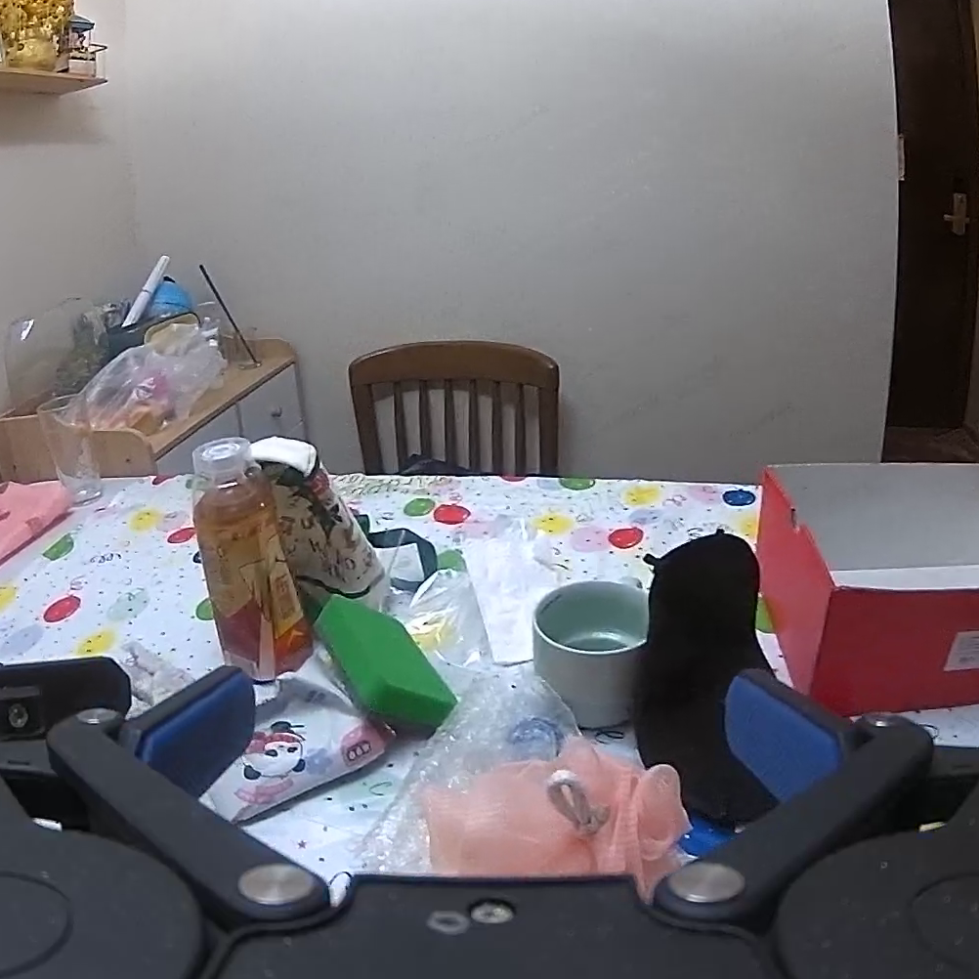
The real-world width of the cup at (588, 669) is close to 6.6 cm.
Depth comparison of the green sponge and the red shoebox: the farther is the red shoebox.
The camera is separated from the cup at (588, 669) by 42.7 cm.
